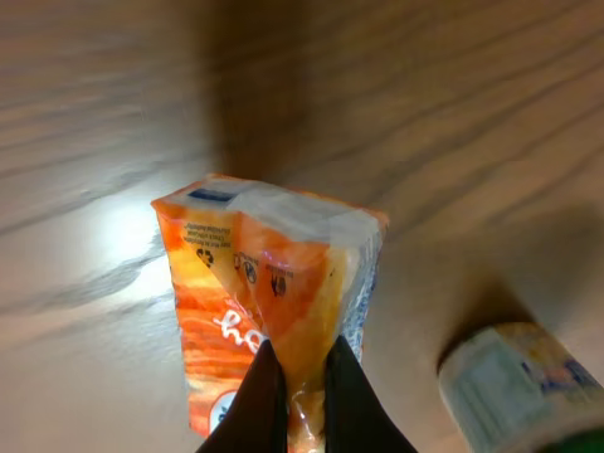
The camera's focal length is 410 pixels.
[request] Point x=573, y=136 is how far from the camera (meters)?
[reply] 0.160
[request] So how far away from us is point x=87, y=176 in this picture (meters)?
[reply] 0.133
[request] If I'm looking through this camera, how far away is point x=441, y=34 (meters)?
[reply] 0.131
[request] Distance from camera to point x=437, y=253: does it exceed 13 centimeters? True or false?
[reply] true
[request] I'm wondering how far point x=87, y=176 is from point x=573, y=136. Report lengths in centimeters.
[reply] 18.0
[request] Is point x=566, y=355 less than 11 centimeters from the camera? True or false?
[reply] false
